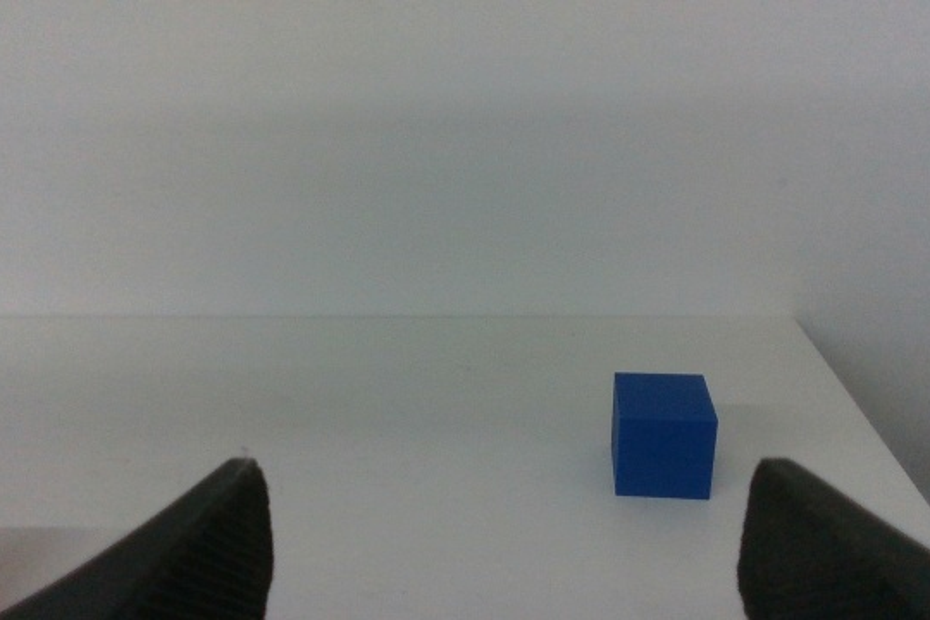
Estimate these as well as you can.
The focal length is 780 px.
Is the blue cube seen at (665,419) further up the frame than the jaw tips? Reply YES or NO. YES.
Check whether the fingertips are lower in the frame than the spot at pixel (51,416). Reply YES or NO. YES.
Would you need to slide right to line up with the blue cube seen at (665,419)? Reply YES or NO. YES.
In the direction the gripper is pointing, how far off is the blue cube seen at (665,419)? The blue cube seen at (665,419) is 0.266 m ahead.
